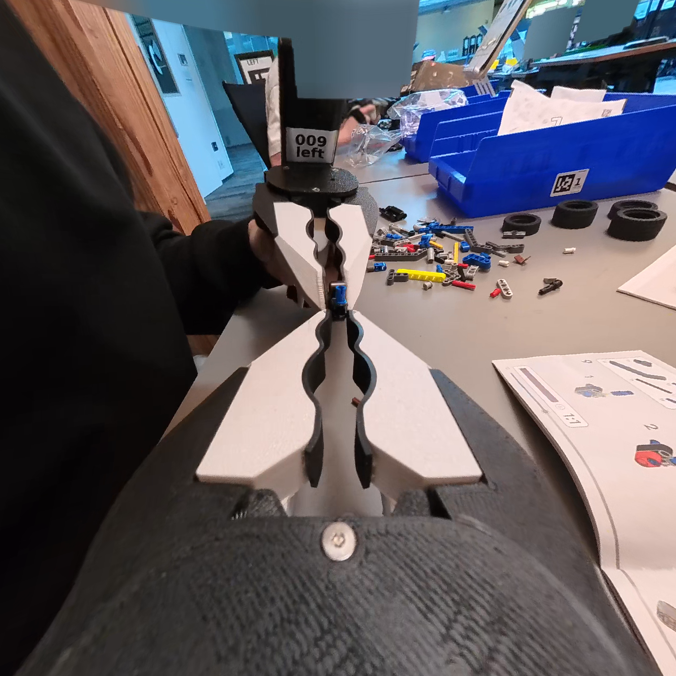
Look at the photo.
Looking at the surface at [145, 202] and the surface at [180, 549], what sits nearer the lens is the surface at [180, 549].
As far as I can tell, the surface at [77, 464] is 188 mm from the camera.
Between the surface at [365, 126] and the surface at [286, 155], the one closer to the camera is the surface at [286, 155].
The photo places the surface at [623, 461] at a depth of 140 mm.
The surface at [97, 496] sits 198 mm from the camera.
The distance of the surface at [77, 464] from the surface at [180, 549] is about 204 mm.
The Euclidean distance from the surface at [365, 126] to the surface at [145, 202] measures 578 mm.
